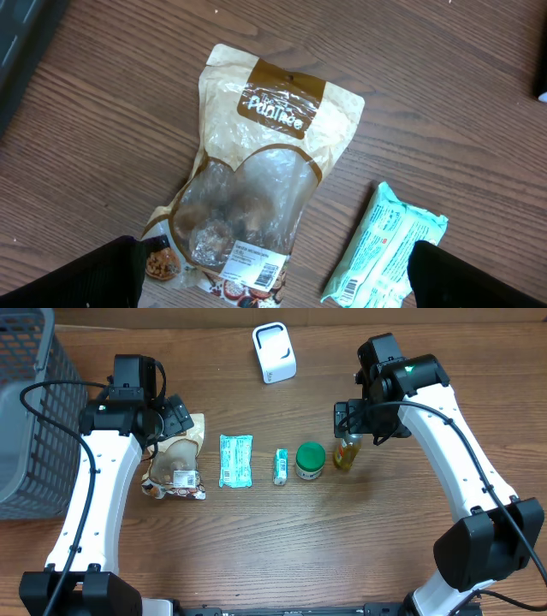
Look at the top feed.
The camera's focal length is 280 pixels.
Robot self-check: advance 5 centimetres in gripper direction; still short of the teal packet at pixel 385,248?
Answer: yes
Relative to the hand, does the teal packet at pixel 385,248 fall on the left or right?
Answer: right
